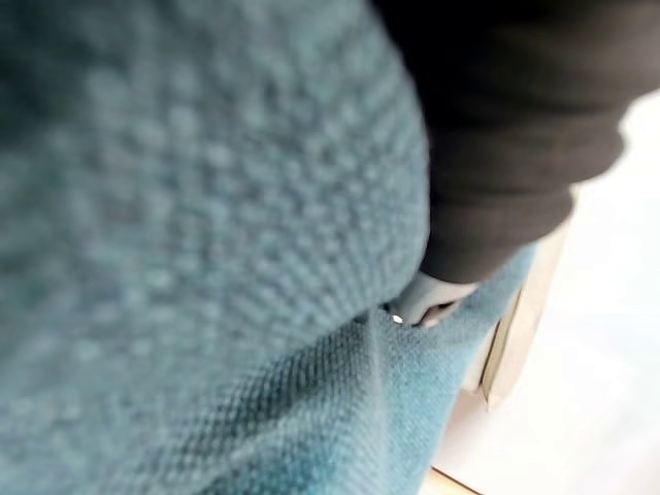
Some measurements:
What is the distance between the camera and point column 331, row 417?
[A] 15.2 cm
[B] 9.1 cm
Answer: B
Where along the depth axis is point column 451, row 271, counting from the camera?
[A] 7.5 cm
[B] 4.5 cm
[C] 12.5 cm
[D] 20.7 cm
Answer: A
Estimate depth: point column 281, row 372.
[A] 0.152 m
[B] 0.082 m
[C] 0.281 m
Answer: B
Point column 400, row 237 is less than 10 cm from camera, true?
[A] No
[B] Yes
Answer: B
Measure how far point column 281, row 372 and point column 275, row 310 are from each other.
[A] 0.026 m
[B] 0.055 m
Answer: A
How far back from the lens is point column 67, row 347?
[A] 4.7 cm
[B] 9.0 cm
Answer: A
